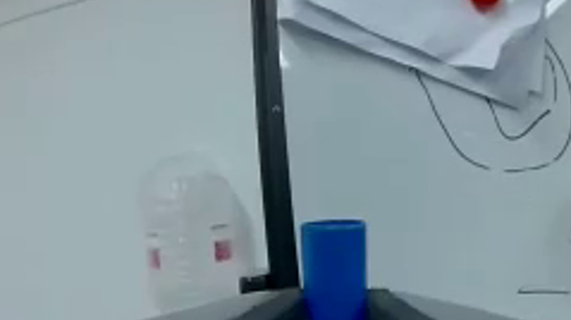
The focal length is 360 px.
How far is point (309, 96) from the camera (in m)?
0.266
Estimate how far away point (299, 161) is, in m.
0.254
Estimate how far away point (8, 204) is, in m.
1.142
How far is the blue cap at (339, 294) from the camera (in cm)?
10.8
